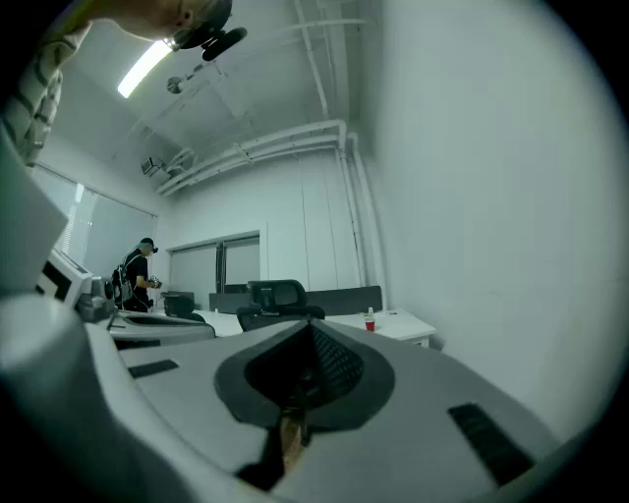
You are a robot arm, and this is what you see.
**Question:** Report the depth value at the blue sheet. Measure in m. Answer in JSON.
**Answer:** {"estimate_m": null}

